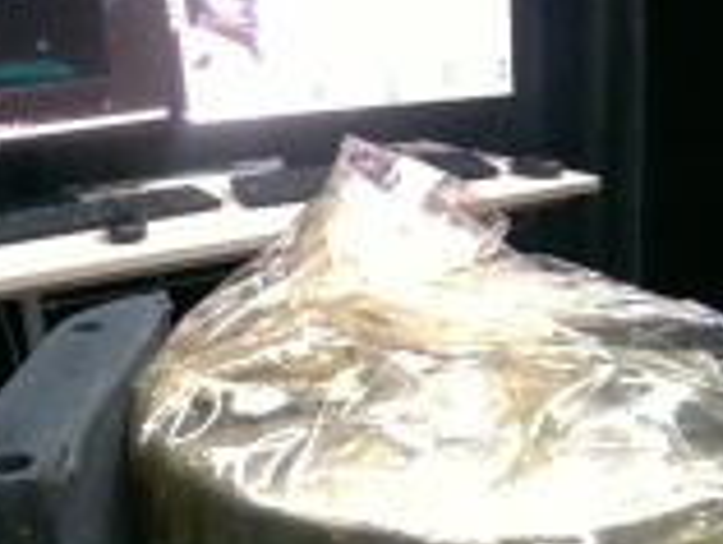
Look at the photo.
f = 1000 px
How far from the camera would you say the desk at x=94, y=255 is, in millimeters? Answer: 1493mm
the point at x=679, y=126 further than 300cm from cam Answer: No
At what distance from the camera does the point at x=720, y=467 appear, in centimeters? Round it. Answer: 7cm
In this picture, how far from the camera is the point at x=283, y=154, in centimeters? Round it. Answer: 214cm
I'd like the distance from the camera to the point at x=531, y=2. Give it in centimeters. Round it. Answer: 233cm
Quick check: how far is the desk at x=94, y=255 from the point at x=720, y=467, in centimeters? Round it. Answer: 148cm
